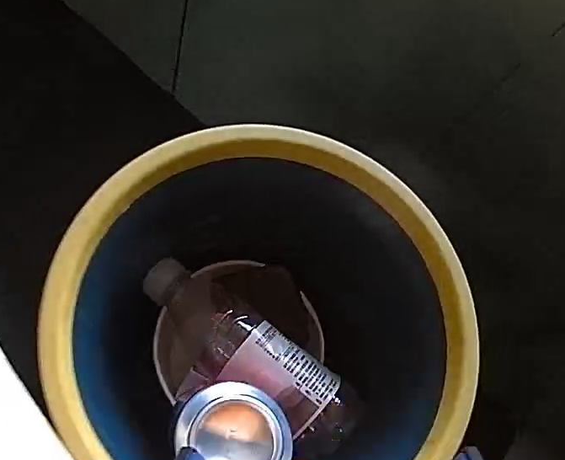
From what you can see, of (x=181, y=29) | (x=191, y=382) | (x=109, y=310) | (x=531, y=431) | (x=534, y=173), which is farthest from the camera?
(x=531, y=431)

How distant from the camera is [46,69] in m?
0.955

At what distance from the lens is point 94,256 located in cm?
25.0

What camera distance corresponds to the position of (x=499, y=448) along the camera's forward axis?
88.5 cm

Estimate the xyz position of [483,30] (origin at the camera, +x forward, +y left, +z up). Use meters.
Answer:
(0.433, -0.179, 0.193)

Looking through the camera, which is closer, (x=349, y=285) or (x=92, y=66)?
(x=349, y=285)

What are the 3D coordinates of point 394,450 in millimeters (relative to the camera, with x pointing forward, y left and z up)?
(269, -63, -123)

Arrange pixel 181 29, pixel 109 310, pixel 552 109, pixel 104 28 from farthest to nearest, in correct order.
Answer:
pixel 104 28, pixel 181 29, pixel 552 109, pixel 109 310

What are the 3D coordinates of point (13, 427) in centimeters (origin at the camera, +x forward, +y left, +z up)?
(17.0, 10.6, -7.0)

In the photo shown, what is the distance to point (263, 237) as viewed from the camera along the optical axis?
0.358 meters

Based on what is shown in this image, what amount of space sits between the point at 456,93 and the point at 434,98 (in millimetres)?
33

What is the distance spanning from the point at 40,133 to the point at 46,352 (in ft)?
2.654

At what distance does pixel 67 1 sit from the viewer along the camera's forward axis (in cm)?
97.8

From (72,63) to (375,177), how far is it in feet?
2.919

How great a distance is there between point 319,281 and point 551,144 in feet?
0.910

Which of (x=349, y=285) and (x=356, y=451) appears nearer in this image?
(x=356, y=451)

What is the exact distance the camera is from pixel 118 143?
928mm

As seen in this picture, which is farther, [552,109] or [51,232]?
[51,232]

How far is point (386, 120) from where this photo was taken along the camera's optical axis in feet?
2.027

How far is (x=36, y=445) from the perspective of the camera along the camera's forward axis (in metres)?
0.173

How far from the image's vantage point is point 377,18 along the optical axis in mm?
514

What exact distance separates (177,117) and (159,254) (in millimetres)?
684

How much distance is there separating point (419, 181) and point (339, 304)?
0.317m
